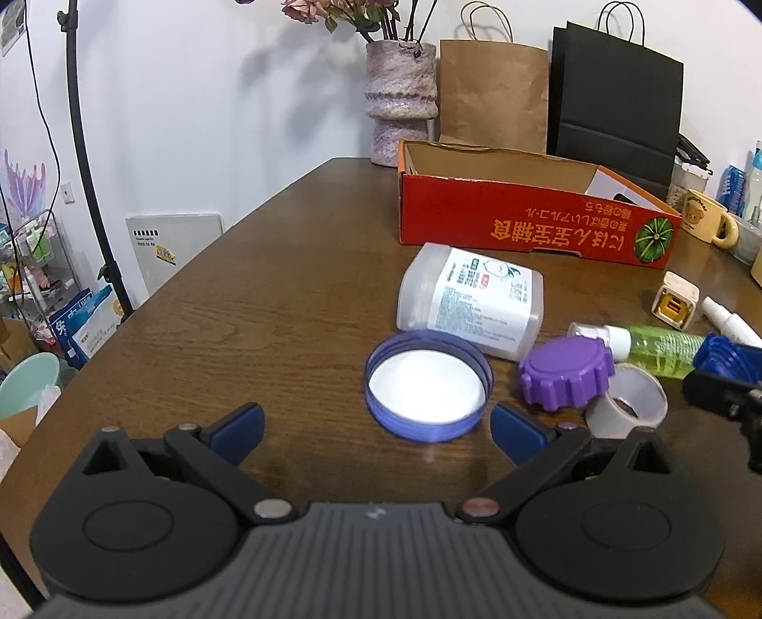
Q: From the camera's view, a person staring at the white jar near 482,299 hears 'look at the tape roll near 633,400'. Which way do they turn, right or left?
A: right
Q: A robot computes the horizontal offset from the tape roll to the white jar in image pixels, with x increasing rightward. Is that offset negative or positive?
A: negative
Q: Gust hitting the purple ridged cap near 567,370 on its outward-facing side: would it move left or right in the photo?
A: left
